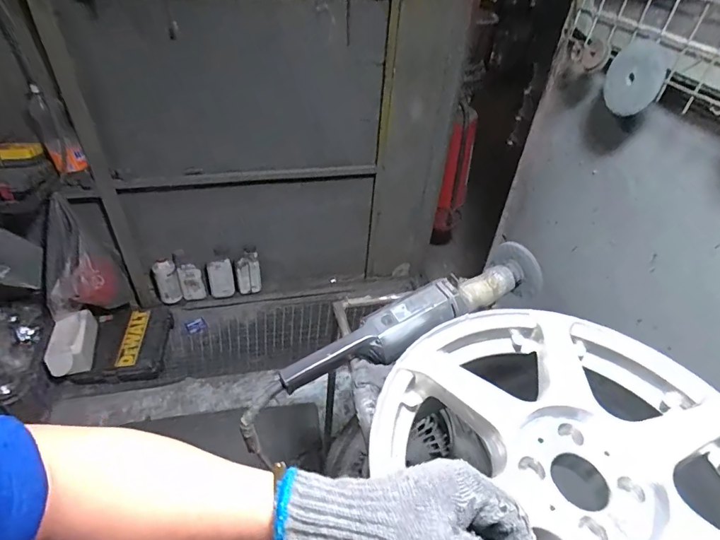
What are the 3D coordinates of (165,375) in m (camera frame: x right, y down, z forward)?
(-0.661, 0.360, 1.460)

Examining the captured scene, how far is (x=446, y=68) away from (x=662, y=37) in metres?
0.951

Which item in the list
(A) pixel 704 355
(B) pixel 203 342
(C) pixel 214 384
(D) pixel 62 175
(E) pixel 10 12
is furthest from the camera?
(B) pixel 203 342

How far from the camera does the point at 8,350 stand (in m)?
1.321

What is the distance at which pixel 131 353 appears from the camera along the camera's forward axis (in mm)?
1456

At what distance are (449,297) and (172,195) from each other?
1.110m

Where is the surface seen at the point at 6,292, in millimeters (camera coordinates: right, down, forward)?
(-1071, 70, 1301)

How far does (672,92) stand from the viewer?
2.183 feet

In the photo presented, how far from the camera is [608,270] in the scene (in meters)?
0.838

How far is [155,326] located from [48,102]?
82.3 centimetres

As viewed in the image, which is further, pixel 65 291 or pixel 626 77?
pixel 65 291

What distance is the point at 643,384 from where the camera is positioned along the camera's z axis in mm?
543

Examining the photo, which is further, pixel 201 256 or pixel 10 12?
pixel 201 256

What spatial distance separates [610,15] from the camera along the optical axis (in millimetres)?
759

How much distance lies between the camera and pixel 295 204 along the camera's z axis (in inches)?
65.43

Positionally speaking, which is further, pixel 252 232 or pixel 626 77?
pixel 252 232

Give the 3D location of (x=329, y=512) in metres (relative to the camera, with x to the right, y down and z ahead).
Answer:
(-0.019, 0.149, 0.262)

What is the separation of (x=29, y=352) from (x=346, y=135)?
1.251 meters

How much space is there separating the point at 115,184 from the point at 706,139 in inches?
58.77

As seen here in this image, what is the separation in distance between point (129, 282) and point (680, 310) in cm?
170.5

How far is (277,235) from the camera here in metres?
1.747

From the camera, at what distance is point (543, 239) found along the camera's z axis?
1.025 meters

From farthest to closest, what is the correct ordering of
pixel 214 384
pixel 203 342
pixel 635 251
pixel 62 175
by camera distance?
pixel 203 342, pixel 214 384, pixel 62 175, pixel 635 251
